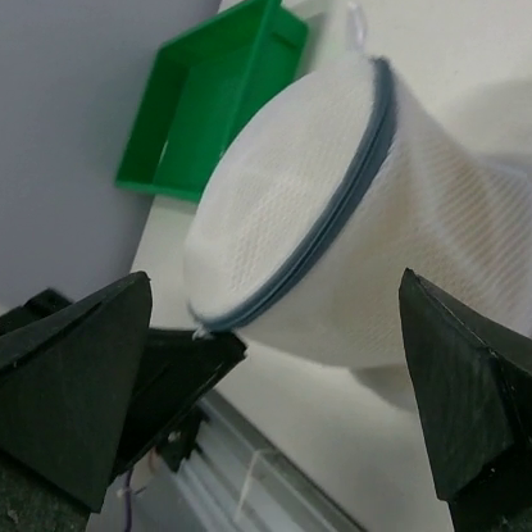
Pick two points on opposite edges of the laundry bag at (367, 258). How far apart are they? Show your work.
Real span ≈ 13.4 cm
Endpoints: (338, 364), (413, 95)
Span in the image = √((413 - 338)² + (364 - 95)²) = 279 px
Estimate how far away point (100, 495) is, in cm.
11.2
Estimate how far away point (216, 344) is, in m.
0.256
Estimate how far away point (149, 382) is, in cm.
25.6
